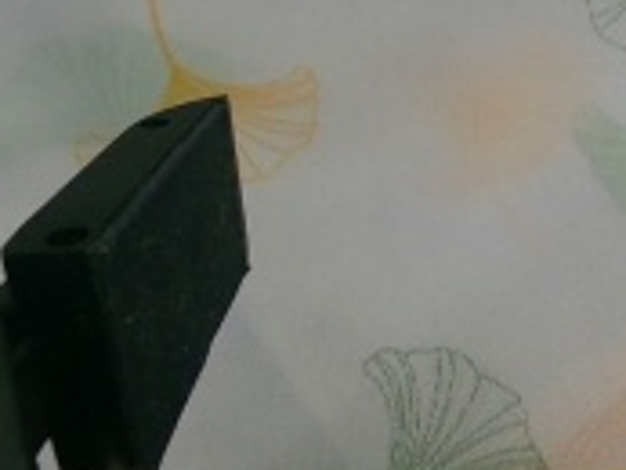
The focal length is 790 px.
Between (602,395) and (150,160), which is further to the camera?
(602,395)

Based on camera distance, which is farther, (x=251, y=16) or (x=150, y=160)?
(x=251, y=16)

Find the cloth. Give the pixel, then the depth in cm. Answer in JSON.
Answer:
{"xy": [559, 77], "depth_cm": 18.3}

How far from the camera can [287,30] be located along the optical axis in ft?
0.635

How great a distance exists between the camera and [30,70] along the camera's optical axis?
0.194 metres

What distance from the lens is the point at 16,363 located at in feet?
0.259

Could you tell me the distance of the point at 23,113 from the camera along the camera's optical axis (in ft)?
0.624

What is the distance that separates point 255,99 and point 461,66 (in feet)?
0.164

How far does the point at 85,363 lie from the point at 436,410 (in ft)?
0.288

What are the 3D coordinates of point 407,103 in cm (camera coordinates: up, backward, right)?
(3.1, -18.5, 2.3)

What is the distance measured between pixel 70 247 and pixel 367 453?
91mm

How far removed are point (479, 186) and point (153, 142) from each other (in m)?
0.098

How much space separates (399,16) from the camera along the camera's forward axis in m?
0.193

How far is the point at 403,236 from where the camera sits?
0.563ft

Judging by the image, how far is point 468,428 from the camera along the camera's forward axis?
0.149 meters

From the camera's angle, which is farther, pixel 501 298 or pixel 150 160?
pixel 501 298

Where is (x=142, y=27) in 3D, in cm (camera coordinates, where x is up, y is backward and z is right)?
(5.0, -19.6, -4.0)

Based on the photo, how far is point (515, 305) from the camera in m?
0.160
